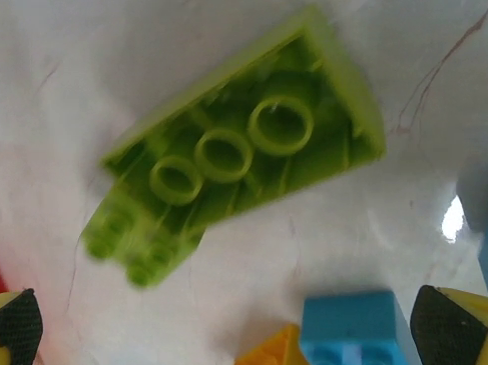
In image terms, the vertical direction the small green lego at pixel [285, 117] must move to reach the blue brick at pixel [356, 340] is down.
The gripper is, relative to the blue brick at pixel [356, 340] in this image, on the left.
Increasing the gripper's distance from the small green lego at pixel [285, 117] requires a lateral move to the left.
